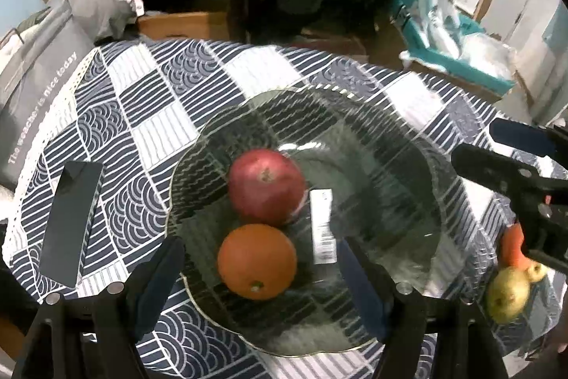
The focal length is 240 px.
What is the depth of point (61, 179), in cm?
24.3
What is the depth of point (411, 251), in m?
0.190
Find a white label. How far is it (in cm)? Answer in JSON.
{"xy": [322, 224], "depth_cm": 22.7}
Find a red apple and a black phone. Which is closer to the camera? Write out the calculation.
Red apple: at (266, 192), depth ~ 18.7 cm
Black phone: at (70, 224), depth ~ 22.1 cm
Depths: 18.7 < 22.1
Answer: red apple
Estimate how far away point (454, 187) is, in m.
0.206
